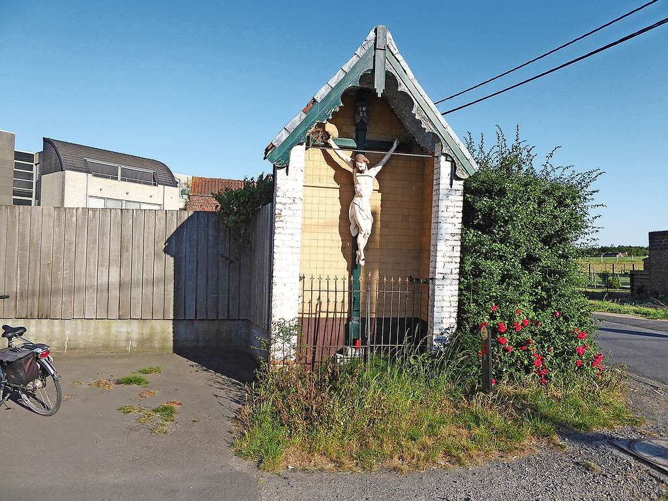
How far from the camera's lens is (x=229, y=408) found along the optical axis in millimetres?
5918

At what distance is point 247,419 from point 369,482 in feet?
5.37

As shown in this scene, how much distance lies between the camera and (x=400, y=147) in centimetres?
769

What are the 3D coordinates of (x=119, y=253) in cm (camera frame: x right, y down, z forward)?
(-370, 5, 845)

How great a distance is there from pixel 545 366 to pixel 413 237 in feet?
8.66

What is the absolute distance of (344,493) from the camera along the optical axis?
13.4 ft

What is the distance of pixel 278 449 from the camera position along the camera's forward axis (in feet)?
15.2

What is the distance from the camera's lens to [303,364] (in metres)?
6.09

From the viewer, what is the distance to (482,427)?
5.18m

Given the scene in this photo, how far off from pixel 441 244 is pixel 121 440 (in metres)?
4.55

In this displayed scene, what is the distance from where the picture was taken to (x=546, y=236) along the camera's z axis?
22.9 ft

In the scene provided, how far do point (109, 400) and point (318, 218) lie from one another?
3738 mm

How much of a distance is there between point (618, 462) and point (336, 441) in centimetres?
274

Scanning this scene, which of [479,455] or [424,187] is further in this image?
[424,187]

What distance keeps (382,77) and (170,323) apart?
538cm

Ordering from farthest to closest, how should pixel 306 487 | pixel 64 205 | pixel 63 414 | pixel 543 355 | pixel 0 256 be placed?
pixel 64 205 → pixel 0 256 → pixel 543 355 → pixel 63 414 → pixel 306 487

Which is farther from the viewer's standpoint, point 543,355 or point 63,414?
point 543,355

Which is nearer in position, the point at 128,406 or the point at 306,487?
the point at 306,487

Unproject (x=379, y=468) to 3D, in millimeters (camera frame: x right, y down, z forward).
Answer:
(418, 2008, 4531)

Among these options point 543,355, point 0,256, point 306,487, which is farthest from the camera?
point 0,256

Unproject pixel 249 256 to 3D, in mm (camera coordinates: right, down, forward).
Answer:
(-1502, 110, 8727)

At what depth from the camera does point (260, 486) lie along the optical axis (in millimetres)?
4152

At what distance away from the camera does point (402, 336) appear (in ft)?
24.9
